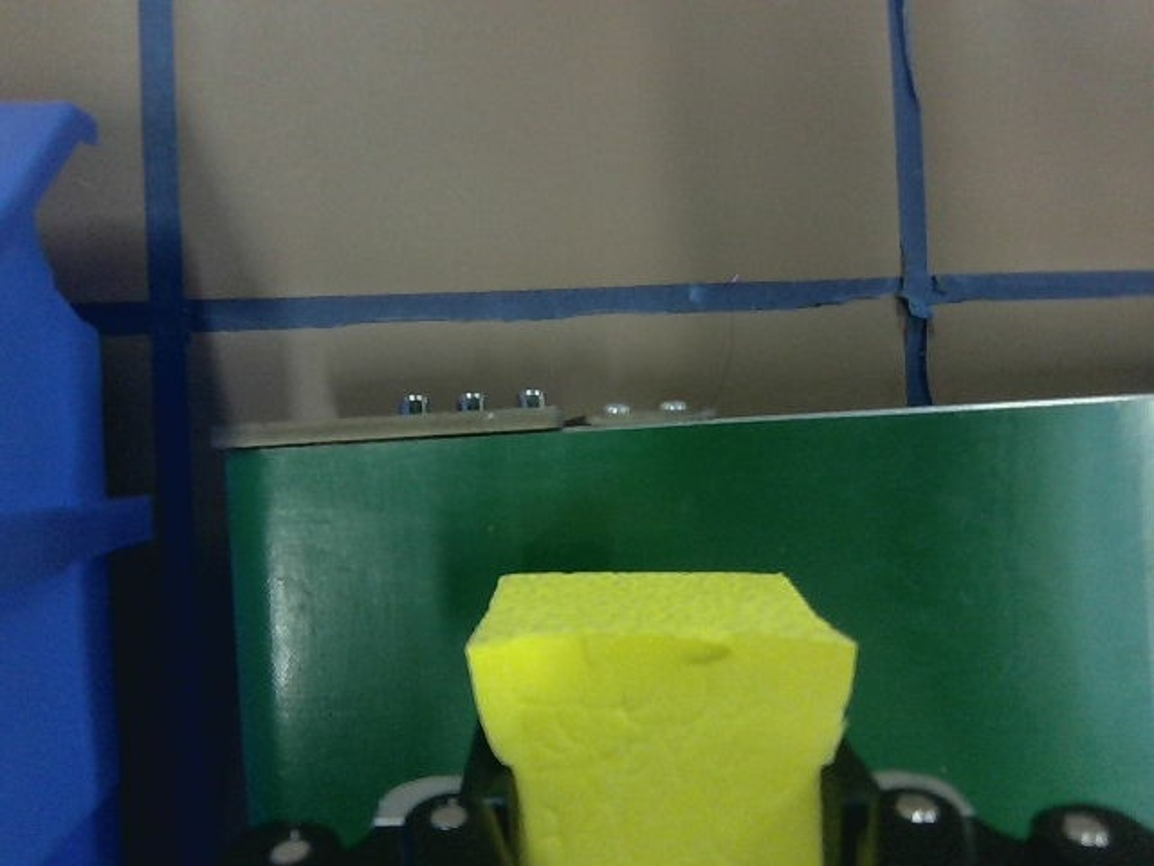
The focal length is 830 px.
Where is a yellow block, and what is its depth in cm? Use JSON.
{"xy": [662, 711], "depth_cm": 13.5}
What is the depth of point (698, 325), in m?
0.267
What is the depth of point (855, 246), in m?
0.272
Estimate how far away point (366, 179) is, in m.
0.252
